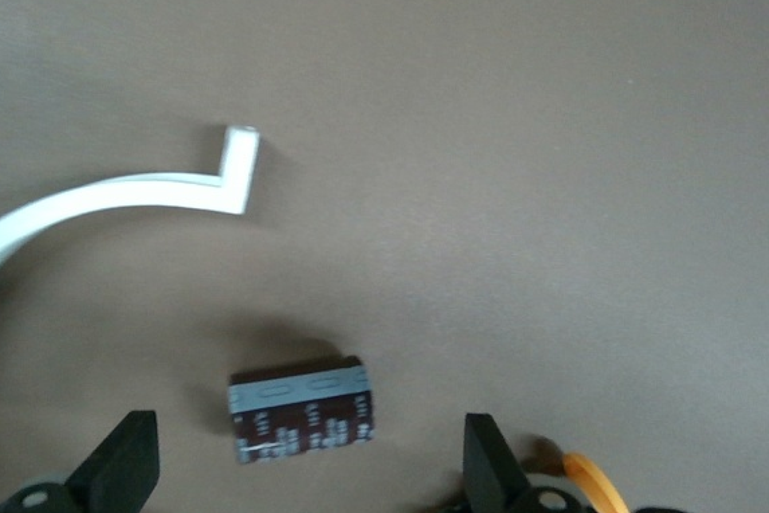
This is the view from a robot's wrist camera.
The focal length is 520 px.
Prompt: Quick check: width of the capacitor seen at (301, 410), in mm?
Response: 30 mm

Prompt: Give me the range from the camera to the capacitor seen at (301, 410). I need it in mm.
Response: 171 mm

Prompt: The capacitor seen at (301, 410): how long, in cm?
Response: 4.7 cm

